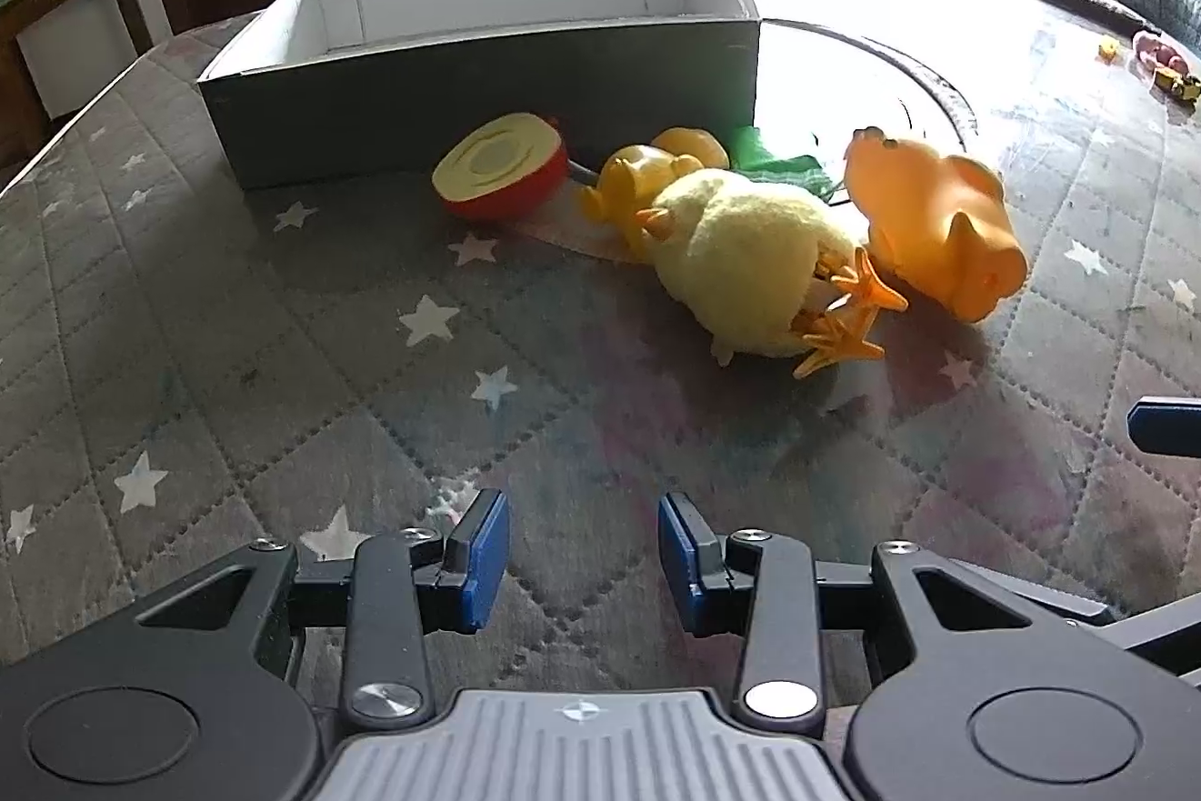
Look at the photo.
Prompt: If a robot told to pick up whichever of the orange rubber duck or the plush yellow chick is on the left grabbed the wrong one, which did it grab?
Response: the orange rubber duck

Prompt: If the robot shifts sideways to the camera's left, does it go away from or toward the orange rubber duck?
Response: away from

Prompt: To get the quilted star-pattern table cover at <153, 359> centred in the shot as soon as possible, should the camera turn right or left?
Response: left

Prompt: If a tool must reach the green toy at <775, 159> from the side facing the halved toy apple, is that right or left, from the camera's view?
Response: left

